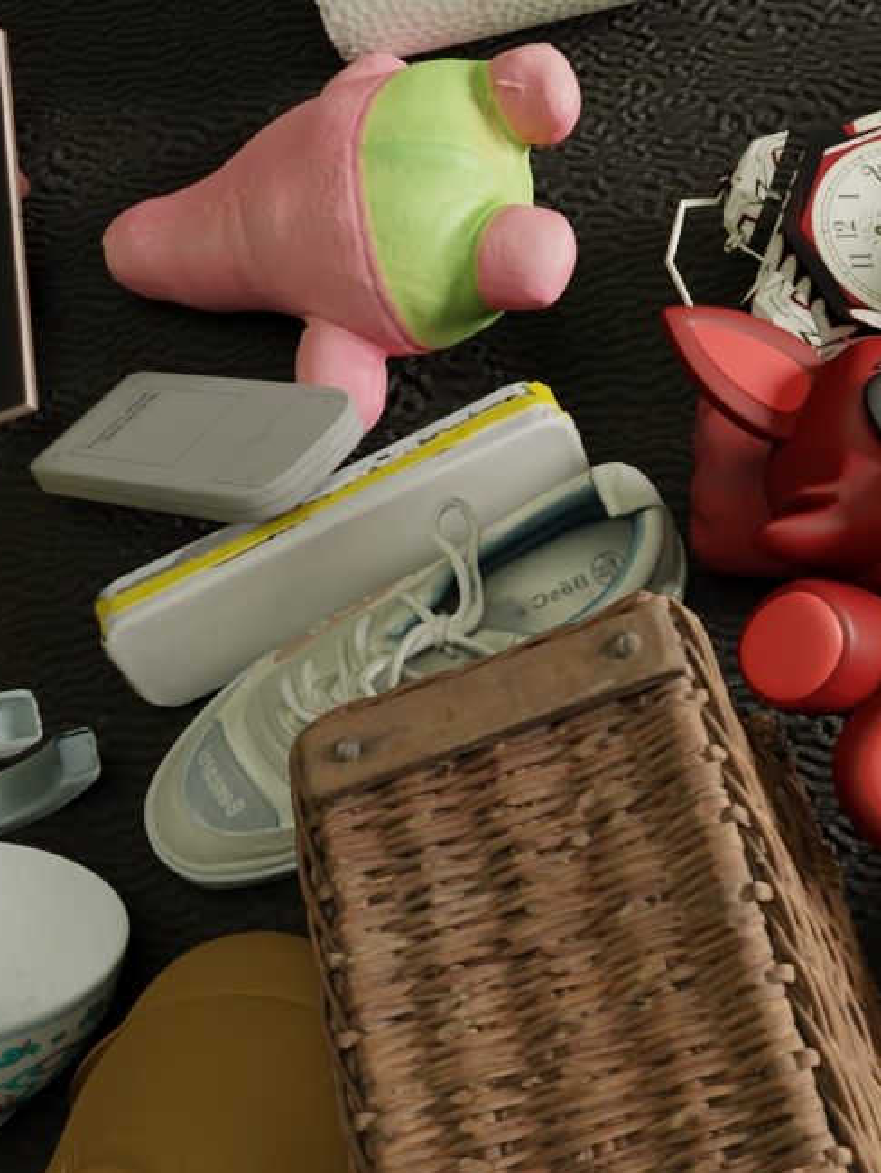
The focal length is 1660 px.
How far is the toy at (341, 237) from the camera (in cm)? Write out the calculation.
Opposite edges: (160, 301), (551, 45)
Actual span ≈ 20.3 cm
Apparent span = √((551 - 160)² + (301 - 45)²) = 467 px
Depth = focal length × actual span / apparent span = 1660 × 20.3 / 467 = 72.2 cm
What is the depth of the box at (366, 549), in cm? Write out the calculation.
Opposite edges: (107, 658), (575, 424)
Actual span ≈ 21.3 cm
Apparent span = √((575 - 107)² + (658 - 424)²) = 523 px
Depth = focal length × actual span / apparent span = 1660 × 21.3 / 523 = 67.6 cm
